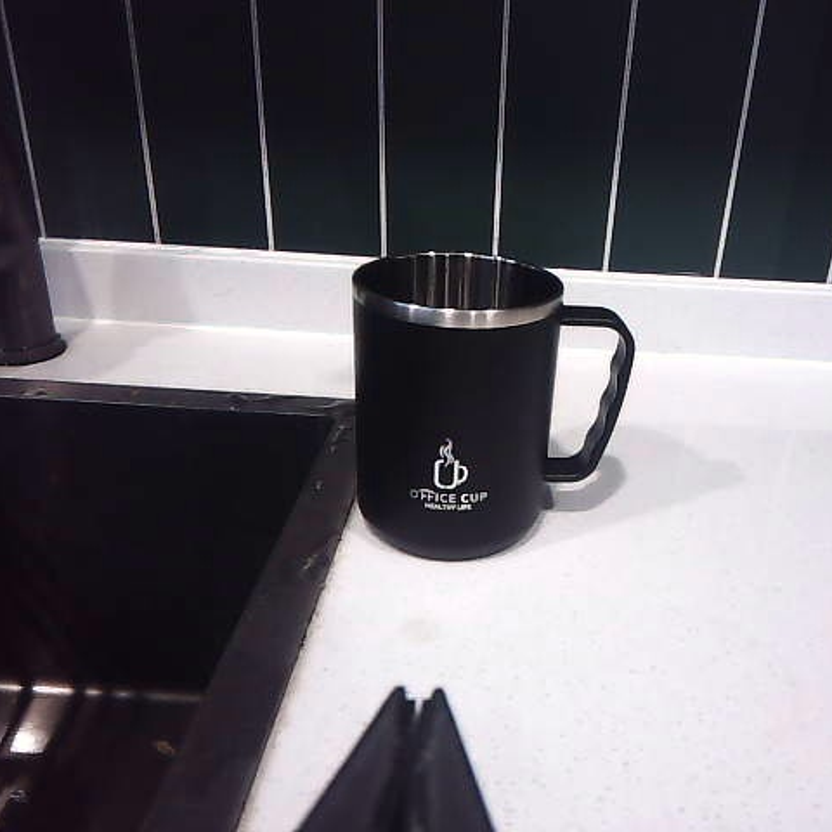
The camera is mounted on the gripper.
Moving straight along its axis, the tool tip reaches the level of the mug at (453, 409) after 18.6 centimeters.
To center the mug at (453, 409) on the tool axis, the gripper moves 1.2 centimeters to the left and 6.9 centimeters down.
